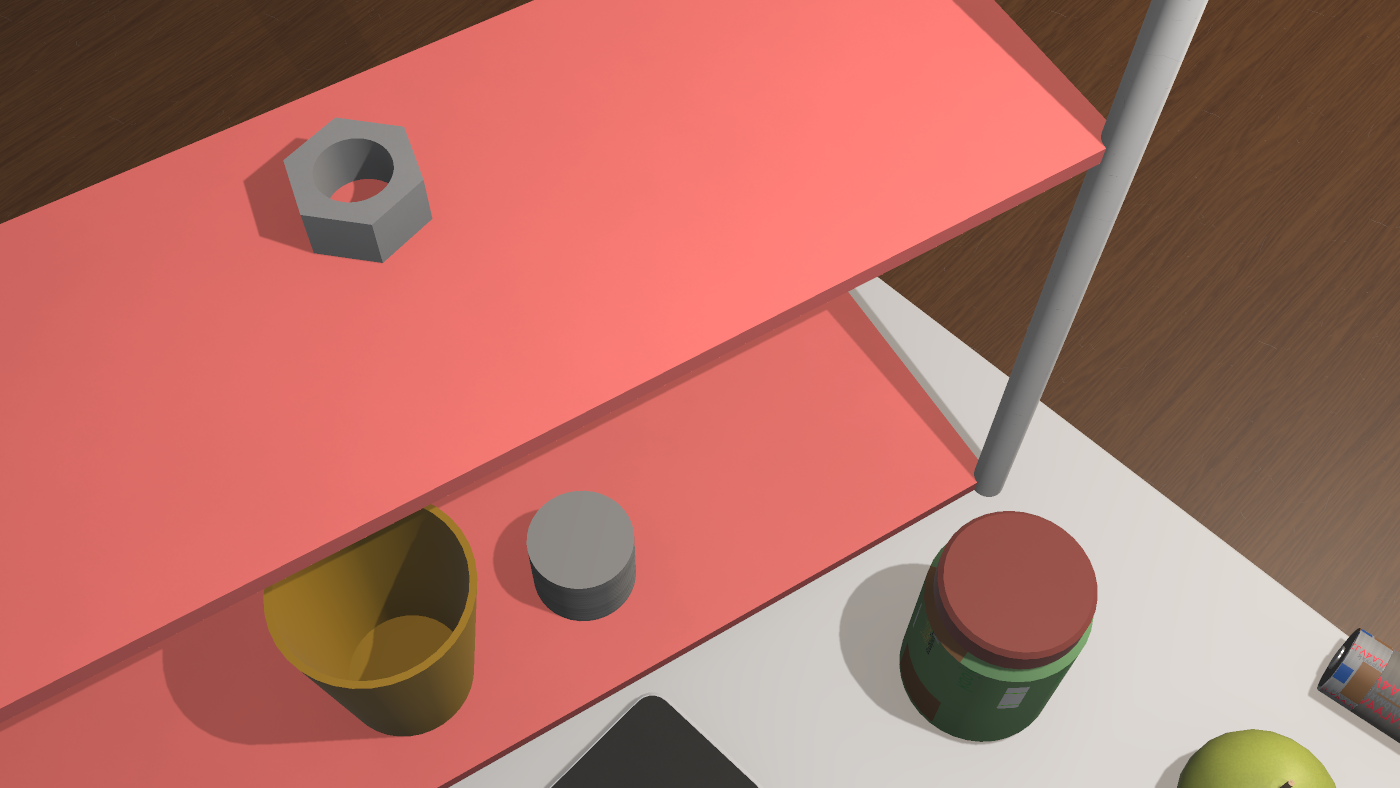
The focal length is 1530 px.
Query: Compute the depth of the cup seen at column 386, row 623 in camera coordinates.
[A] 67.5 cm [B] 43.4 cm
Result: A
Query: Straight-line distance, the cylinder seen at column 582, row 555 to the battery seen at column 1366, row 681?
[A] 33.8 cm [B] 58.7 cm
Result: A
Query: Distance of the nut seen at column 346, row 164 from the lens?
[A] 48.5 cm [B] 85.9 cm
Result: A
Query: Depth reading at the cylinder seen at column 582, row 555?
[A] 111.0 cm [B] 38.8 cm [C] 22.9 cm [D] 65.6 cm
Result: D
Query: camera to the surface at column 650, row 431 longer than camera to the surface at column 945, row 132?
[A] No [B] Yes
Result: B
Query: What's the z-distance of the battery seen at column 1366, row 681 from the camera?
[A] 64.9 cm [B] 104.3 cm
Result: A
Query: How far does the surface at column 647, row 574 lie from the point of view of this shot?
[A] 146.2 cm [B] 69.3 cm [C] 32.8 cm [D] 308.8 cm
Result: B
